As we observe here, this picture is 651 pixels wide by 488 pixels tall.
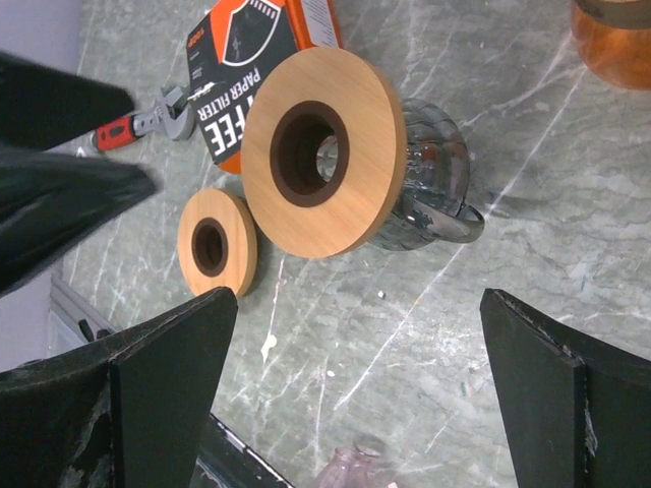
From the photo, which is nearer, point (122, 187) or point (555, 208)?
point (122, 187)

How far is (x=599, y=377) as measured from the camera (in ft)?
0.226

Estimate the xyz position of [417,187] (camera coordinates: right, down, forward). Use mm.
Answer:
(55, -34, 259)

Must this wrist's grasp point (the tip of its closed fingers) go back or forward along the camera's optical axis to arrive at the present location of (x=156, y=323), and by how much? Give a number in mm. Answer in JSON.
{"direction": "back", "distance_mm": 36}

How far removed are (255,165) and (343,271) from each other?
5.36 inches

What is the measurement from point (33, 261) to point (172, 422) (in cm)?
12.7

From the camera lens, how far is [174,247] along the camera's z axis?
56.0 cm

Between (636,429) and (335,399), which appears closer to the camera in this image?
(636,429)

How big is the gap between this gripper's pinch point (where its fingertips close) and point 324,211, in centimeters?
10.8

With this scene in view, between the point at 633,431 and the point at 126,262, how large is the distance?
664mm

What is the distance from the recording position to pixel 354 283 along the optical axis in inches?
14.79

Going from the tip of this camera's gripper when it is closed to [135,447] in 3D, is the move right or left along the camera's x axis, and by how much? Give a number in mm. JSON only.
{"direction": "left", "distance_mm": 49}

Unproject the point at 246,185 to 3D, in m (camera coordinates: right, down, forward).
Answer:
(-0.050, -0.038, 0.295)

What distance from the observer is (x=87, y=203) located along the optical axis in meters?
0.199

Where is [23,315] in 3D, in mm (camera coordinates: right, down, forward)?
(-510, 122, 807)

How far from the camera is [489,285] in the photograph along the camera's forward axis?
0.297m

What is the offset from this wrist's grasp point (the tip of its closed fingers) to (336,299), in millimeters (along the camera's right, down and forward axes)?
(-1, 31, 242)

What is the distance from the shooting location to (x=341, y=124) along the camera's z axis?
0.238 meters

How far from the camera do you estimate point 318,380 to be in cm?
41.0

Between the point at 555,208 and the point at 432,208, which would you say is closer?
the point at 432,208

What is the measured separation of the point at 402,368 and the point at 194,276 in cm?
25.2

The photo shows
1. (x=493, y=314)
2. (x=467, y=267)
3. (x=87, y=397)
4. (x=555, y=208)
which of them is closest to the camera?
(x=87, y=397)

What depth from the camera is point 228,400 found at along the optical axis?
1.659 feet

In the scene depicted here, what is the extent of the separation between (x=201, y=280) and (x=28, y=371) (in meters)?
0.399

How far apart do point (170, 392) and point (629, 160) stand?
26.1cm

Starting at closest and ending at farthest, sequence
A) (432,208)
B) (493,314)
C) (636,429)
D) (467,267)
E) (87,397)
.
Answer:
1. (636,429)
2. (87,397)
3. (493,314)
4. (432,208)
5. (467,267)

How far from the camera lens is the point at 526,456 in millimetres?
103
